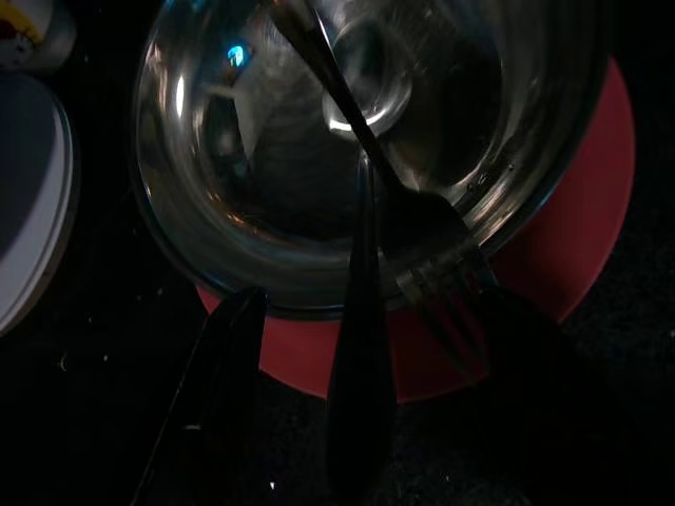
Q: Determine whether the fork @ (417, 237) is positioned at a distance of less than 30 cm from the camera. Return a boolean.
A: True
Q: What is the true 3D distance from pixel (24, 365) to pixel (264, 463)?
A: Approx. 20.1 cm.
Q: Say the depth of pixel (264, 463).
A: Approx. 20.4 cm.
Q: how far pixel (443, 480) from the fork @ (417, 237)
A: Approx. 10.9 cm.
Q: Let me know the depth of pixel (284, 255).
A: Approx. 15.9 cm.
